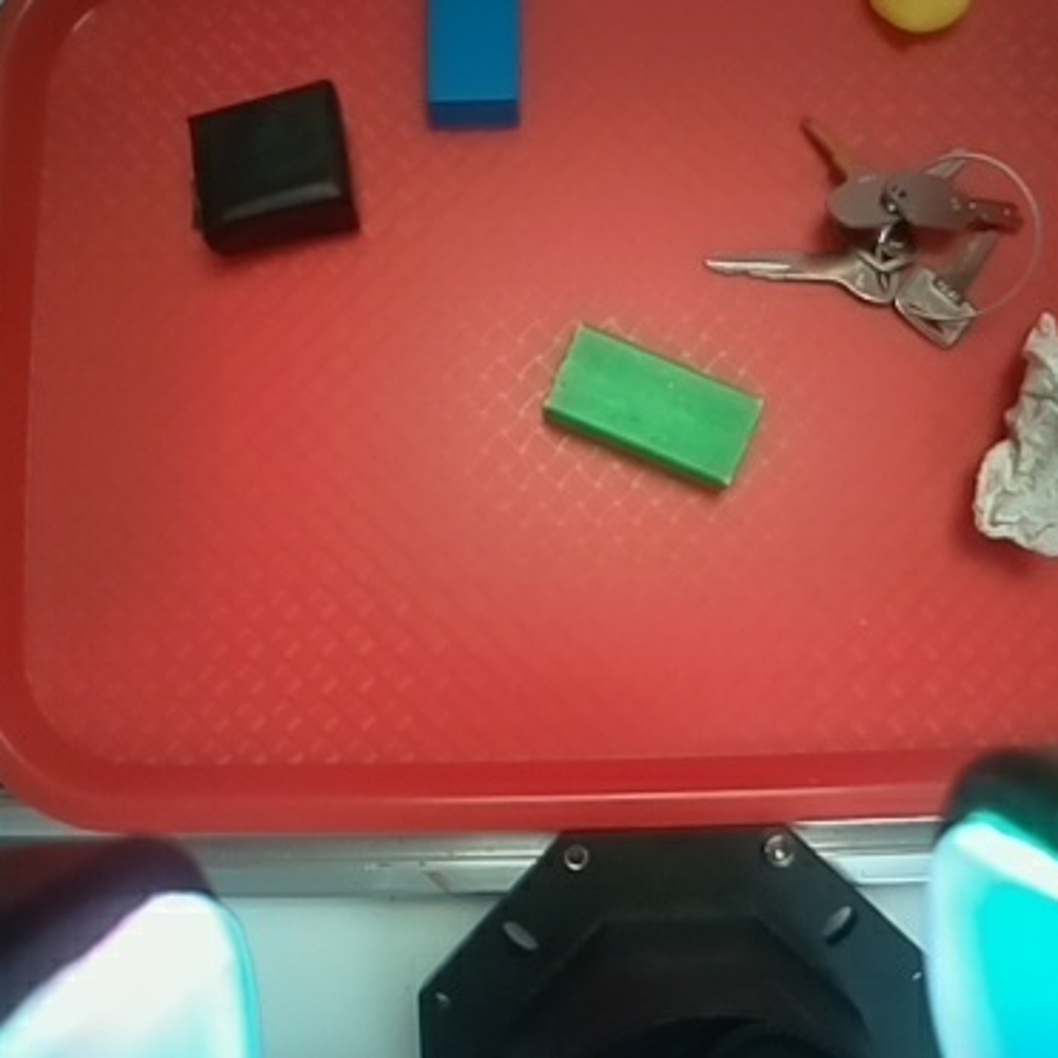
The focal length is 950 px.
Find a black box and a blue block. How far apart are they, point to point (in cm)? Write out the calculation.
Black box: pixel (269, 163), depth ~ 27.8 cm
Blue block: pixel (477, 32), depth ~ 29.6 cm
Difference across the image ~ 7.8 cm
Depth difference = 29.6 - 27.8 = 1.8 cm
Total distance = sqrt(difference across the image**2 + depth difference**2) = sqrt(7.8**2 + 1.8**2) = 8.0 cm
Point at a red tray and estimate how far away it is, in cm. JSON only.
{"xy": [306, 580], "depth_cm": 28.9}
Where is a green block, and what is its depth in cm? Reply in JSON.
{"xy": [651, 409], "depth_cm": 28.3}
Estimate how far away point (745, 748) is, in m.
0.289
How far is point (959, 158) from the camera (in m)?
0.306
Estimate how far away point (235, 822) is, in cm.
27.3
